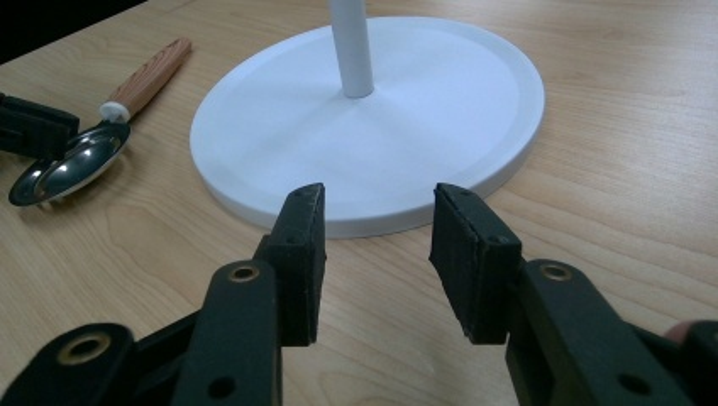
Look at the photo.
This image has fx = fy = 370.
Side to side, the width of the wooden handle at (136, 92) is about 0.8 in.
Seen from the camera, the wooden handle at (136, 92) lies at a depth of 10.2 in.
